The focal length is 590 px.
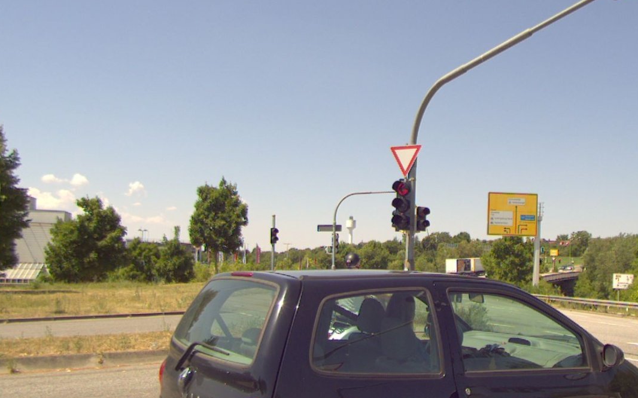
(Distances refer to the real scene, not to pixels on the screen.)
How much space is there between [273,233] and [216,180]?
24.4 meters

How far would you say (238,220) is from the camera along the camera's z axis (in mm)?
45564

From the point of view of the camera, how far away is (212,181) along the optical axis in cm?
4679

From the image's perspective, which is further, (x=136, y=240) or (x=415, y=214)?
(x=136, y=240)

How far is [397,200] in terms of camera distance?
13.9 meters

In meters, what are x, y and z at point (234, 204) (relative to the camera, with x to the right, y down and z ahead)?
(-6.34, 0.51, 46.21)

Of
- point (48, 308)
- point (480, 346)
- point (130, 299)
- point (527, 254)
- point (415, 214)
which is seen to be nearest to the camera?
point (480, 346)

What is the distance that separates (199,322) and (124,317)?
41.7 ft

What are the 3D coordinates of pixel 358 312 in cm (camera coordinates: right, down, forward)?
(27, 74, 393)

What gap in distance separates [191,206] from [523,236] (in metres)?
33.3

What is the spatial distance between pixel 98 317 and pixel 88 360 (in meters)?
7.12

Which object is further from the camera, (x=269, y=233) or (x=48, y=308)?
(x=269, y=233)

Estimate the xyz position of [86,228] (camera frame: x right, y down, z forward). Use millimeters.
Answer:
(-15731, 2050, 41848)

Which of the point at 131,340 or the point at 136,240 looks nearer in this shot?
the point at 131,340

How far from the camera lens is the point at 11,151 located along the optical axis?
25.7 m

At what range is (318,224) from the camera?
34.0 m

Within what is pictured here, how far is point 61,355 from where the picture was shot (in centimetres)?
775

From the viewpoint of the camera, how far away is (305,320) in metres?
2.64

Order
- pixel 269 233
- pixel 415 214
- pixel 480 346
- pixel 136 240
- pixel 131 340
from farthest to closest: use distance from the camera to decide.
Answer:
1. pixel 136 240
2. pixel 269 233
3. pixel 415 214
4. pixel 131 340
5. pixel 480 346

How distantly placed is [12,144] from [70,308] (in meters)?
12.7

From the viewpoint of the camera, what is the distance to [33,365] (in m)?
7.43

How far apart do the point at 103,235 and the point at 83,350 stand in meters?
36.1

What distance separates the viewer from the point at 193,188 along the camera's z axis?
4598 centimetres
